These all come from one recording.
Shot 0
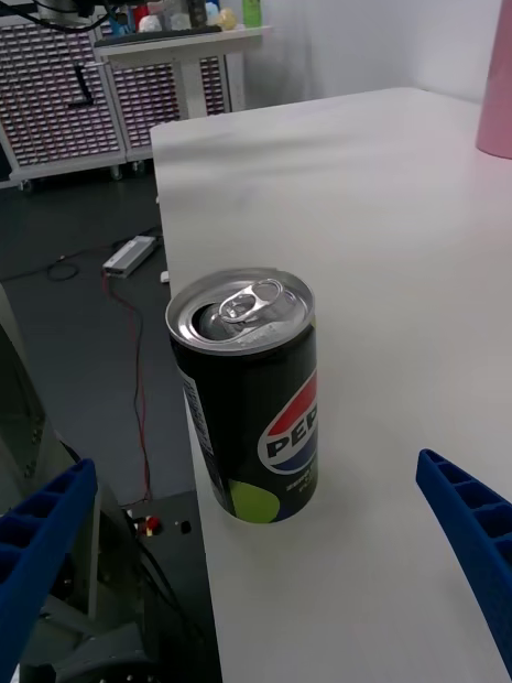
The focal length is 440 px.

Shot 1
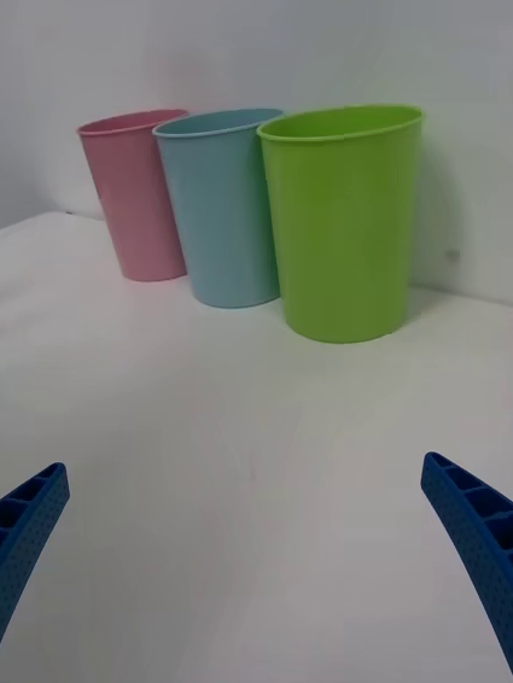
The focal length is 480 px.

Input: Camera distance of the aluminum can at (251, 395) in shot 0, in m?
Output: 0.143
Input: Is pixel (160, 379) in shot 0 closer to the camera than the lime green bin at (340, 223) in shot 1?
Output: No
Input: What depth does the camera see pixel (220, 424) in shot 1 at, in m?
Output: 0.448
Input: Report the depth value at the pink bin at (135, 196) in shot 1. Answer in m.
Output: 0.652
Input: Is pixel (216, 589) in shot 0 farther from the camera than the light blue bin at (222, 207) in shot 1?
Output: No
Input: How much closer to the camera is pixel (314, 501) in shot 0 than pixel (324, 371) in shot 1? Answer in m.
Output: 0.297
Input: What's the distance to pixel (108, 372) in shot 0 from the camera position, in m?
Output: 1.582
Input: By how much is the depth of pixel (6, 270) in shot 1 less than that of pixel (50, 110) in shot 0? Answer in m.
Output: 2.198
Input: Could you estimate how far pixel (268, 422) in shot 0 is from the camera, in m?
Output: 0.151
